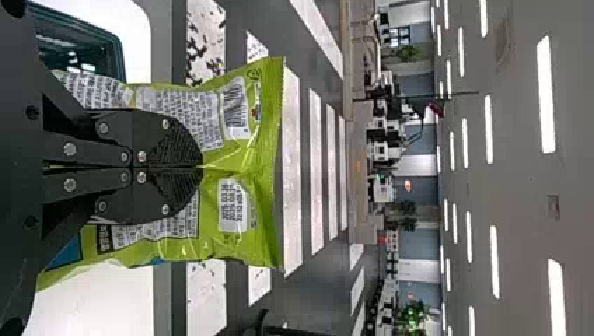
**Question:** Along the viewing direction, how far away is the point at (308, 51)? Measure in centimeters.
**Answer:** The depth is 416.2 centimeters.

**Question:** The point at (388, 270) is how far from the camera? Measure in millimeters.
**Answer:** Estimated at 13822 millimeters.

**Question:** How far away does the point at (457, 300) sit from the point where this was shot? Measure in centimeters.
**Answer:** Around 917.4 centimeters.

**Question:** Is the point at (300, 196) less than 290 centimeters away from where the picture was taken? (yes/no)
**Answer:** No

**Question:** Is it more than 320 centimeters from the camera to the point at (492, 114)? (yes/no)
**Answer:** Yes

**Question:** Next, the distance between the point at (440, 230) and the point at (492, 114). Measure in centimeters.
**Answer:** Just about 900.4 centimeters.

